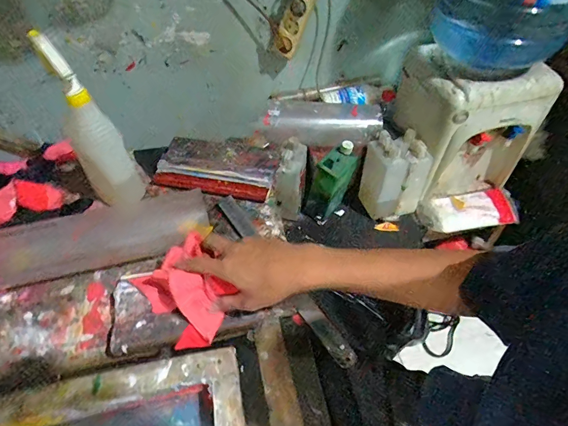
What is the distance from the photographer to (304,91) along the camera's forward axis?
0.936 meters

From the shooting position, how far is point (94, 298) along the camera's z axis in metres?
0.511

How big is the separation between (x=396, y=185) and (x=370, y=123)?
0.156 m

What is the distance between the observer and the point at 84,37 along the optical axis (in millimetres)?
790

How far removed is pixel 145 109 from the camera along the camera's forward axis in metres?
0.923

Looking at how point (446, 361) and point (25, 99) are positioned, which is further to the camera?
point (446, 361)

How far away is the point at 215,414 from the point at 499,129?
797mm

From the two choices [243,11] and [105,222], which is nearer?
[105,222]

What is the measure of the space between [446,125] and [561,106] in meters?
0.221

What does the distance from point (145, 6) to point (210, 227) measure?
1.667ft

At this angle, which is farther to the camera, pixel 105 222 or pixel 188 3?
pixel 188 3

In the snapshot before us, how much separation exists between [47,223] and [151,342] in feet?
0.835

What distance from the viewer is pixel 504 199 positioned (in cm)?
95.5

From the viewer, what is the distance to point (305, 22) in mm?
788

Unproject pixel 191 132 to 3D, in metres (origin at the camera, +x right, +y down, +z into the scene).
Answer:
(-0.251, -0.219, 1.002)

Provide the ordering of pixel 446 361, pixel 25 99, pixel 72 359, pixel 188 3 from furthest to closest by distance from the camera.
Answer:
1. pixel 446 361
2. pixel 25 99
3. pixel 188 3
4. pixel 72 359

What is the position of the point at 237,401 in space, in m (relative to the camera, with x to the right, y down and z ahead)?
(-0.051, 0.203, 0.398)

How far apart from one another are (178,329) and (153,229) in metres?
0.168

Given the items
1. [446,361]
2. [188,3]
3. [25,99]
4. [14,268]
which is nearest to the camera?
[14,268]

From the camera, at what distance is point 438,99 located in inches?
29.74

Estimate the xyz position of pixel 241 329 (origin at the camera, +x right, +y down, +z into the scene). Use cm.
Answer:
(-5.7, 15.6, 49.5)

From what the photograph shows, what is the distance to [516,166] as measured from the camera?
0.939 m

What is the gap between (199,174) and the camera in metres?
0.636
